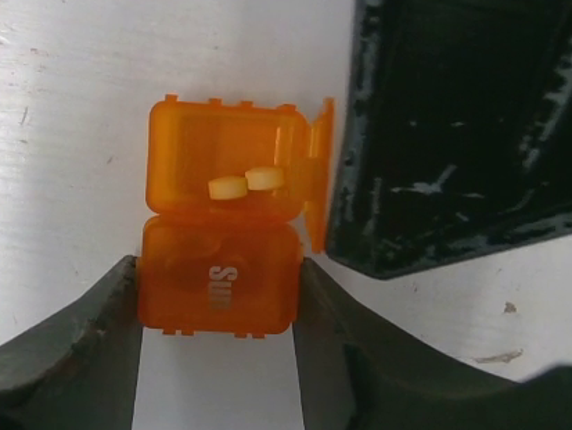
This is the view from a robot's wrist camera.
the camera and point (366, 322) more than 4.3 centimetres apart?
Yes.

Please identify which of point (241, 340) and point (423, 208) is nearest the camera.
point (423, 208)

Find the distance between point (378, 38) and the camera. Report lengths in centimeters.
6.5

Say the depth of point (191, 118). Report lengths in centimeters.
12.3

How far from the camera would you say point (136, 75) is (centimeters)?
14.1

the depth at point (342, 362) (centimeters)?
8.7

